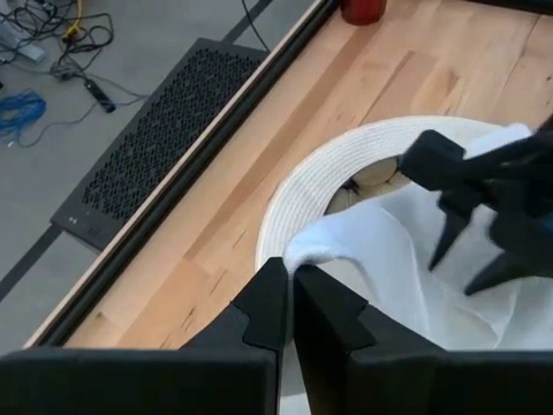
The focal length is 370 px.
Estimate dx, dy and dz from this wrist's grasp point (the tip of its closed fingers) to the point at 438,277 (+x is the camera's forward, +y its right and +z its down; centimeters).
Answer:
(23.0, 14.0, 4.2)

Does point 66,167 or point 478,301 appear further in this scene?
point 66,167

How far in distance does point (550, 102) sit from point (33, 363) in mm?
565

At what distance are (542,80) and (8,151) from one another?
206.8 centimetres

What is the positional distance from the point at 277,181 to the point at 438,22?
13.56 inches

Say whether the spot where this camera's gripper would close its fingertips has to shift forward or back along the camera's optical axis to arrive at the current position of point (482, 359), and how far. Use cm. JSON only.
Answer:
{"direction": "back", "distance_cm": 7.4}

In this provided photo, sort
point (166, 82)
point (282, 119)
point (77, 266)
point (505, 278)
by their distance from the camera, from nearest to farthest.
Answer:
1. point (505, 278)
2. point (282, 119)
3. point (166, 82)
4. point (77, 266)

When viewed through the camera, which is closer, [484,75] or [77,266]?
[484,75]

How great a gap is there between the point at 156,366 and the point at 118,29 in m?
2.453

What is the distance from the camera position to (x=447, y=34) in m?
0.538

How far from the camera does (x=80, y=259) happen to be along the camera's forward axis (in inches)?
54.63

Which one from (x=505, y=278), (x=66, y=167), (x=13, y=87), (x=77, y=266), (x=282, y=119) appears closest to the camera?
(x=505, y=278)

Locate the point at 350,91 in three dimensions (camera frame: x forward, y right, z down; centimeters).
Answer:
(51.3, 10.0, -15.7)

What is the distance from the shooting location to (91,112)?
5.802 ft

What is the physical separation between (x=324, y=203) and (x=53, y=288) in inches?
52.01

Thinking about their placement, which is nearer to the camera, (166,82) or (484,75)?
(484,75)

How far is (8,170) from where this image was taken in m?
1.676

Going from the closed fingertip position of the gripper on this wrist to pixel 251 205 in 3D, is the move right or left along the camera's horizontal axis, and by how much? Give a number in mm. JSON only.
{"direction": "left", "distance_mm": 34}

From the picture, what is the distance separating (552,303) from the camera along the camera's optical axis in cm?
32.8

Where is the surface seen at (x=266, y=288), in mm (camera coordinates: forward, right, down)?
(82, -2, 18)

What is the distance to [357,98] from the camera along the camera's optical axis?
19.92 inches

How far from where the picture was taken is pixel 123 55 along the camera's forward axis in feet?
6.375

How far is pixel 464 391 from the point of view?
0.036 m

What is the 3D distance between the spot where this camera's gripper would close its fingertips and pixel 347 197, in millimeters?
330

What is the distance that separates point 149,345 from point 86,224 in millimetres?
446

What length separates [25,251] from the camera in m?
1.444

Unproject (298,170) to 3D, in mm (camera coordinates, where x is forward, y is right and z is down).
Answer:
(443, 26, -44)
